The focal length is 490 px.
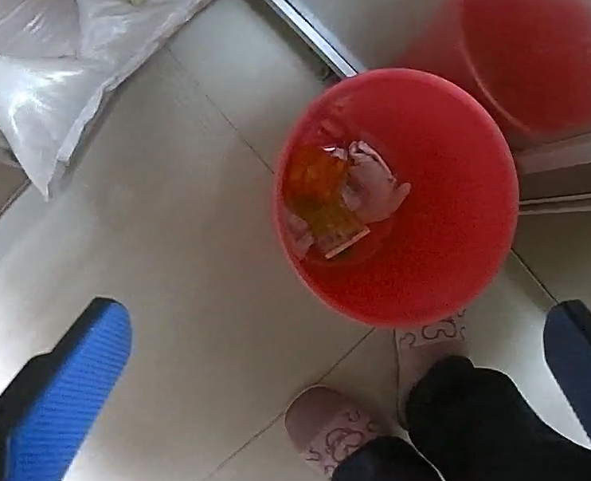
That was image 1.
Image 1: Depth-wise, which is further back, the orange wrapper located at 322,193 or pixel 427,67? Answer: orange wrapper located at 322,193
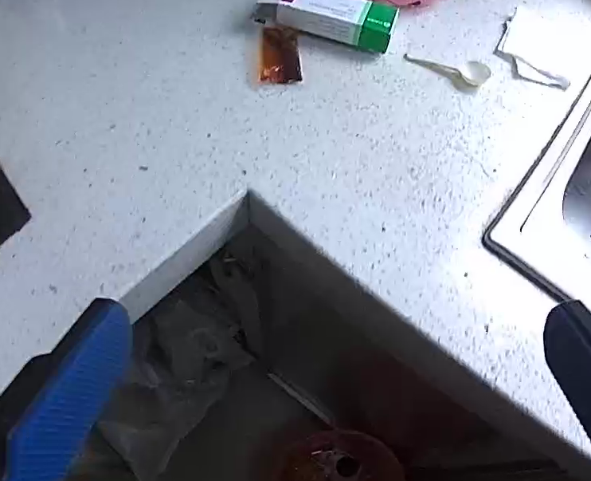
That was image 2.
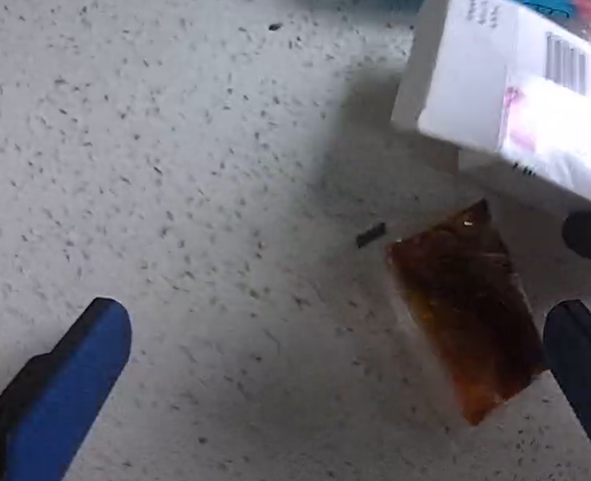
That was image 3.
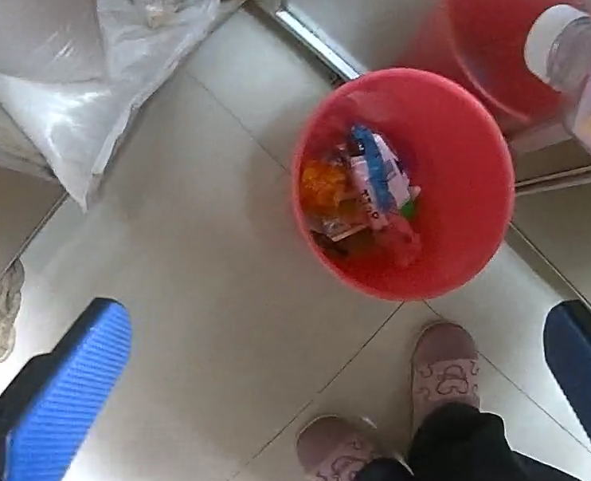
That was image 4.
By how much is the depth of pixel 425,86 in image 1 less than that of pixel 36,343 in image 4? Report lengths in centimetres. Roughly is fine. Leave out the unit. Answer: 23
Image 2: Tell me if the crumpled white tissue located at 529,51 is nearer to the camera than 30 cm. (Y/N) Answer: N
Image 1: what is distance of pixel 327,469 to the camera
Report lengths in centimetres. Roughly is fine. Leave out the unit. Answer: 60
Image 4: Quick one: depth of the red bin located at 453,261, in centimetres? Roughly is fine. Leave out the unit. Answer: 49
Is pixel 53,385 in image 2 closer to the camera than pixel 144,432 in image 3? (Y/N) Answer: Y
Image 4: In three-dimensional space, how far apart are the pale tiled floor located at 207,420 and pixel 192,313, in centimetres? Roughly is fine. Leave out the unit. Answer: 16
